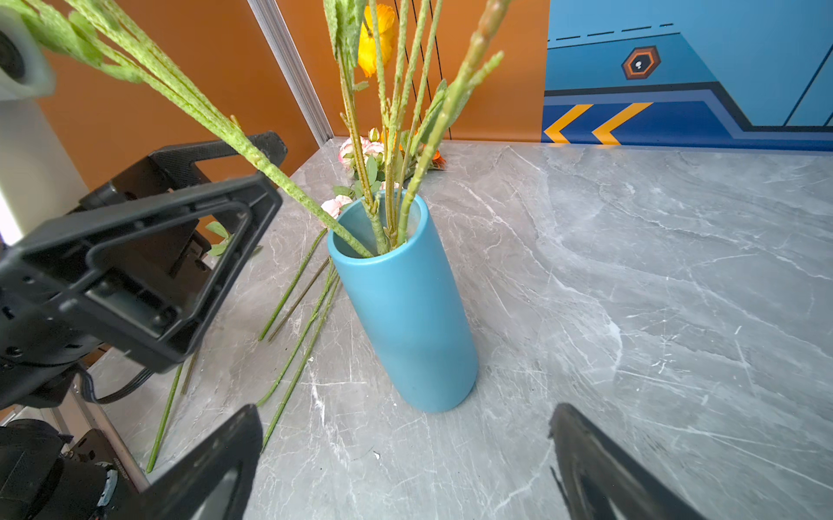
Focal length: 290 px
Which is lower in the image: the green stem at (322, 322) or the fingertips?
The fingertips.
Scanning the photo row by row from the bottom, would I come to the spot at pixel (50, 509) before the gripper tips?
Yes.
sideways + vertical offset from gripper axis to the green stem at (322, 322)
Left 11.8cm; down 19.0cm.
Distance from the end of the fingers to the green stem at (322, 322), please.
35.4cm.
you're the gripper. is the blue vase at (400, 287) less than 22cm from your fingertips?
Yes.
